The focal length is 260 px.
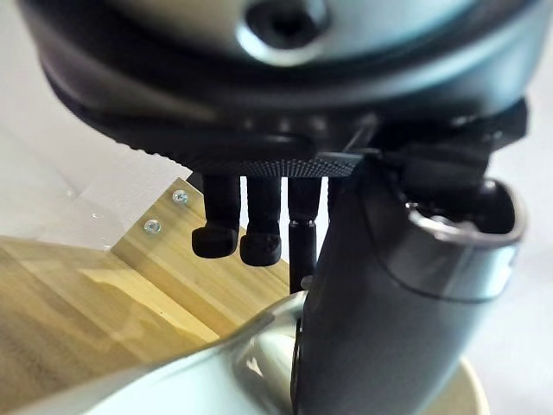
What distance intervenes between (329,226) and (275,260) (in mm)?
79

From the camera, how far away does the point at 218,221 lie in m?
0.136

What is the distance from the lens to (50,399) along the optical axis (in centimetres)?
7.1

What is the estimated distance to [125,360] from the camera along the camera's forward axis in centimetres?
11.1

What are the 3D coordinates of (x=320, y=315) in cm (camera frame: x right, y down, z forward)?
(0.9, 2.4, 6.5)

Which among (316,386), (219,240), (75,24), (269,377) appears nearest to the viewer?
(75,24)

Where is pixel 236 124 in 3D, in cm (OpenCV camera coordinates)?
(-1.0, -1.8, 4.9)

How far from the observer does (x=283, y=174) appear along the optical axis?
0.077 metres

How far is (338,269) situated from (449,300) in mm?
22

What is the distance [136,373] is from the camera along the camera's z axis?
0.212 feet

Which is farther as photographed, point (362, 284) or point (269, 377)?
point (269, 377)

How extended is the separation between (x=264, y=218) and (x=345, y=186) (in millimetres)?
76

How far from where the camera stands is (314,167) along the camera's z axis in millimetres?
67

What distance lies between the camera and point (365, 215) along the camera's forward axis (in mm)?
53

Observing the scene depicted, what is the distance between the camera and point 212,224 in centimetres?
13.6

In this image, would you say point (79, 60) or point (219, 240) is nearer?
point (79, 60)

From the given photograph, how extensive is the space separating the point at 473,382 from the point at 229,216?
0.498 ft

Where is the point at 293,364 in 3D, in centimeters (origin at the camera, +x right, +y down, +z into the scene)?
(0.2, 4.9, 8.6)

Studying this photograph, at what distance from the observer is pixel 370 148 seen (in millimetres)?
53

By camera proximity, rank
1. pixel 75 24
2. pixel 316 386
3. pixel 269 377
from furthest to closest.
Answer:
pixel 269 377 → pixel 316 386 → pixel 75 24

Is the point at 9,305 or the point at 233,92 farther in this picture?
the point at 9,305

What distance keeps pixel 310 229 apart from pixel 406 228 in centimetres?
9.2

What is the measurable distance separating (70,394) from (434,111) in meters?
0.104
